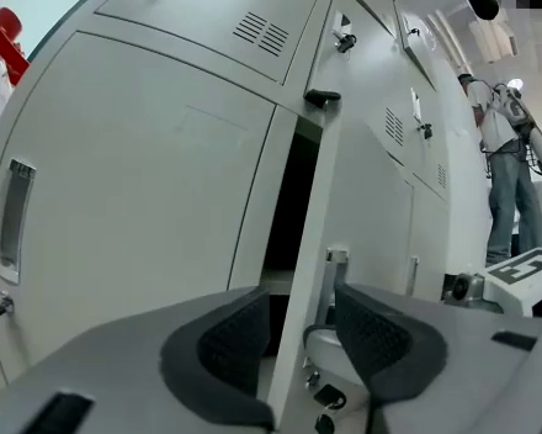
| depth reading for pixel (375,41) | 0.275 meters |
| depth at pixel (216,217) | 0.171 meters |
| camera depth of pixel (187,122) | 0.157 meters |
